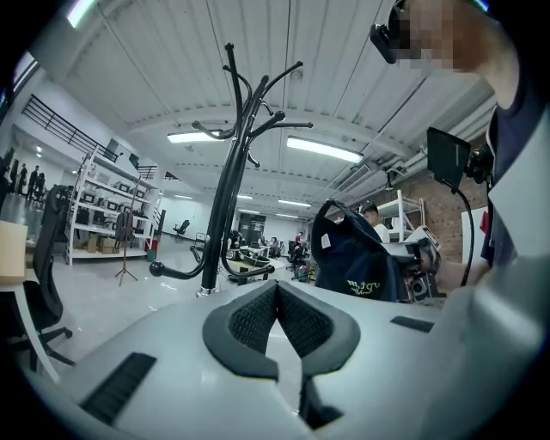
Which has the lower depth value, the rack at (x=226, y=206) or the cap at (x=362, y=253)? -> The cap
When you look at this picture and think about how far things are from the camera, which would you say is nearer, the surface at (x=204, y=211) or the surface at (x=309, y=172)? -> The surface at (x=309, y=172)
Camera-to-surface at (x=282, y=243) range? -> 4.7 m
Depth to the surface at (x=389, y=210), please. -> 1.8 m
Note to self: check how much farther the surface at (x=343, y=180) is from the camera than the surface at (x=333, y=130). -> 1.5 m
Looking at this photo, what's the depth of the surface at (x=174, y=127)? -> 1.8 m
